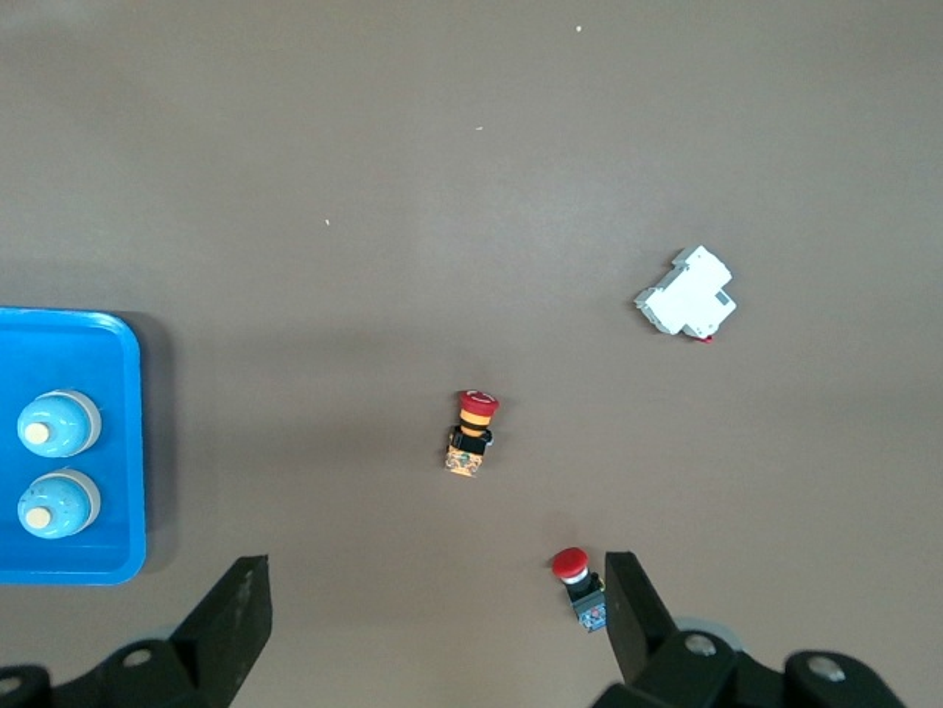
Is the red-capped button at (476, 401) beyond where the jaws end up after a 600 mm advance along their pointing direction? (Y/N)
N
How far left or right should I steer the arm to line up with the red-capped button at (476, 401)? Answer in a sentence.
To line the gripper up with the red-capped button at (476, 401), it needs to move 16 mm right.
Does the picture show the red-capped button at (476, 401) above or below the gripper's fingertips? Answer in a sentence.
The red-capped button at (476, 401) appears above the gripper's fingertips in the picture.
